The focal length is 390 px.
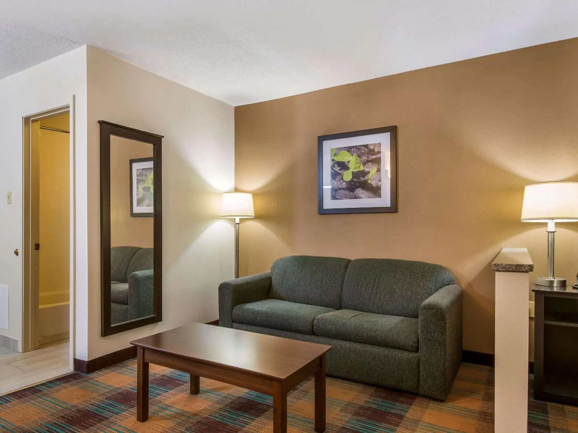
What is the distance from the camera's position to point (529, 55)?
298 centimetres

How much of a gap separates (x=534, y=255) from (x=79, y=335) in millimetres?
3513

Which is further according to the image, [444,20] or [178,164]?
[178,164]

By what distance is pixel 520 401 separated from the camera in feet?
6.12

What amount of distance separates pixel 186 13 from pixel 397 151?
2.06m

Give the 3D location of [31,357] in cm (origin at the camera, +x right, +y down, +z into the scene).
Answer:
(-219, 120, 328)

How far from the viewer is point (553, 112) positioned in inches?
114

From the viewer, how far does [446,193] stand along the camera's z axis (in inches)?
129

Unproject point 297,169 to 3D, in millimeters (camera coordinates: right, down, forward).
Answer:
(86, -498, 4059)

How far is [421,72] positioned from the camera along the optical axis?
339 cm

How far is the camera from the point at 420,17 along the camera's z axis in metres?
2.54

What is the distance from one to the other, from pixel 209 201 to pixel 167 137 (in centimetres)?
80

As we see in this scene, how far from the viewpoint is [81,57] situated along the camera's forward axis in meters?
2.97

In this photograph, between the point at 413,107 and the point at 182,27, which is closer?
the point at 182,27

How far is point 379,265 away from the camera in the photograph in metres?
3.37

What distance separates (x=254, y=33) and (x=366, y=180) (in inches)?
63.8

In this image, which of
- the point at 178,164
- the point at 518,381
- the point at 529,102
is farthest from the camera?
the point at 178,164

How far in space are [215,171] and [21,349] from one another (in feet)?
7.94

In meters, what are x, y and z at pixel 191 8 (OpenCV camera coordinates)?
(-0.61, -1.30, 2.42)

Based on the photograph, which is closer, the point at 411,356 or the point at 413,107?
the point at 411,356

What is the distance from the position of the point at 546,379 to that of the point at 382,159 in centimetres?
207

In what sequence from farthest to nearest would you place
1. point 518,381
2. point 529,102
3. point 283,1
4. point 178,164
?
1. point 178,164
2. point 529,102
3. point 283,1
4. point 518,381

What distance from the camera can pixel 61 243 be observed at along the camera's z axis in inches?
166
